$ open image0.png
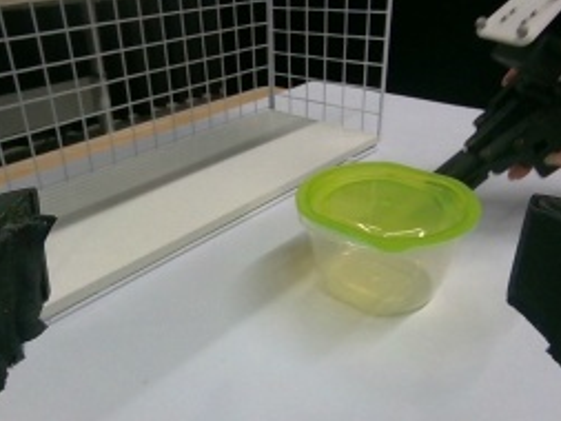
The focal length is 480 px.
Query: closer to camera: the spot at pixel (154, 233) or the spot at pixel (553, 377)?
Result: The spot at pixel (553, 377)
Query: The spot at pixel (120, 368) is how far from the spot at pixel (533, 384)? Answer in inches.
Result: 8 in
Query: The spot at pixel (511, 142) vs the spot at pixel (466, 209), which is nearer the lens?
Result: The spot at pixel (466, 209)
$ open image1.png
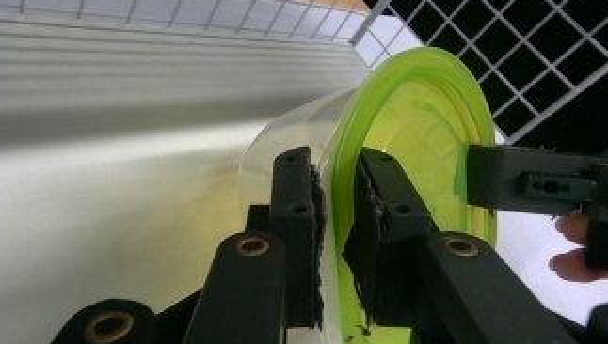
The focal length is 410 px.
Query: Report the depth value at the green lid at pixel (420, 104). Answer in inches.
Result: 7 in
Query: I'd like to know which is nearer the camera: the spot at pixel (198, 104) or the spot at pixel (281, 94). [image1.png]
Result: The spot at pixel (198, 104)
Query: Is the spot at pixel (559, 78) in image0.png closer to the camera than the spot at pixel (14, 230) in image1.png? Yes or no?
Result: No
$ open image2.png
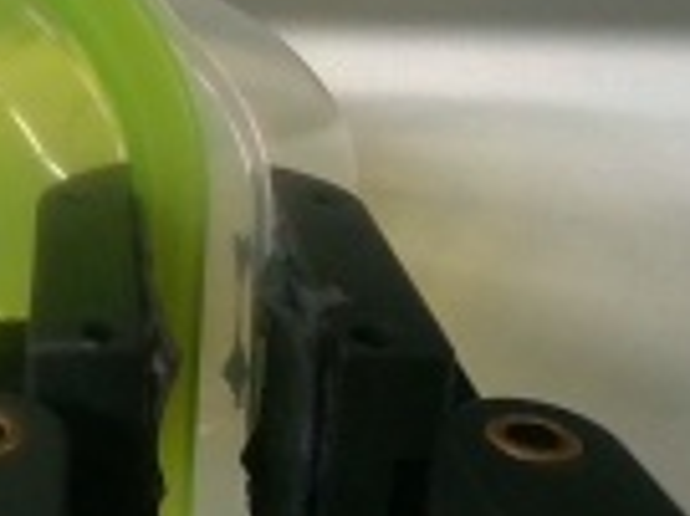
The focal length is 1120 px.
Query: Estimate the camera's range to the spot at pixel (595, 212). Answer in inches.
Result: 7 in
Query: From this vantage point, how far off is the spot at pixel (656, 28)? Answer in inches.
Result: 8 in
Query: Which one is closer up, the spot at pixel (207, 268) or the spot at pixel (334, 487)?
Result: The spot at pixel (334, 487)
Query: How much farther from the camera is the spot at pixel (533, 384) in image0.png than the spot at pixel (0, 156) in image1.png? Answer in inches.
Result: 4 in
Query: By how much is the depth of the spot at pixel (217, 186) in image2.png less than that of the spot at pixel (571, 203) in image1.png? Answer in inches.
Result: 2 in
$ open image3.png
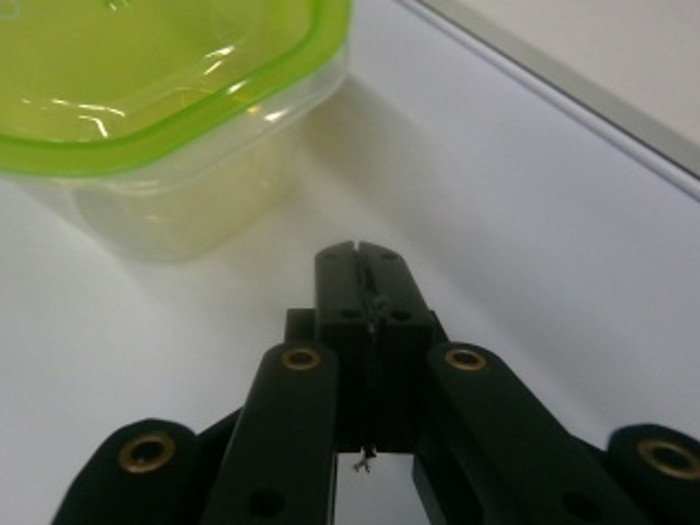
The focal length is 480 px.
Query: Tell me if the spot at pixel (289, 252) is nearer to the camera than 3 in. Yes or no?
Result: No
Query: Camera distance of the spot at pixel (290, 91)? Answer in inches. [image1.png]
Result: 11 in
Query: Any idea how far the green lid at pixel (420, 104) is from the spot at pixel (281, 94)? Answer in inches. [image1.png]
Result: 5 in
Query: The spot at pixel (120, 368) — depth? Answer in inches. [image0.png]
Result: 10 in
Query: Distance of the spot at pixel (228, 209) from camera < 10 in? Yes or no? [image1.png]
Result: Yes
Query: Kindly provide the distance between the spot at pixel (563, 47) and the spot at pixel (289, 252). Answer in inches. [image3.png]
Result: 5 in
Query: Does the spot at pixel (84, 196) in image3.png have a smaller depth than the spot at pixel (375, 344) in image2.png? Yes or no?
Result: No
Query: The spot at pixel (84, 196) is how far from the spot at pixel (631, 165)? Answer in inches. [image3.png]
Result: 7 in
